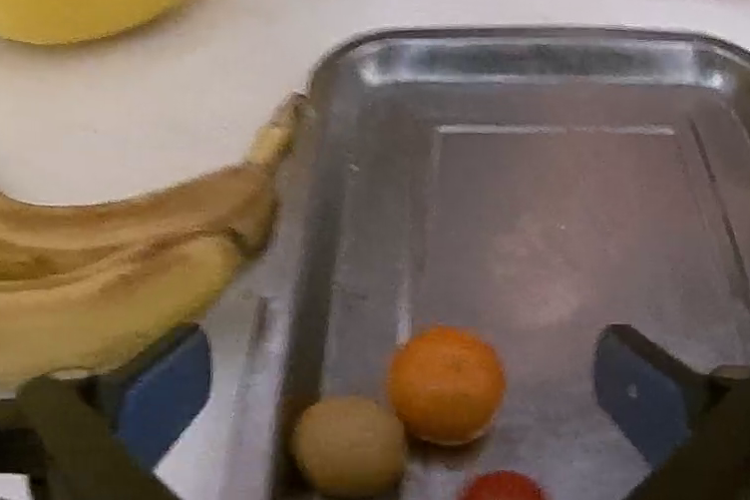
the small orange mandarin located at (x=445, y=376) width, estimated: 3.2 cm.
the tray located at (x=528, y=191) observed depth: 28.0 cm.
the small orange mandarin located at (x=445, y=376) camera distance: 19.0 cm.
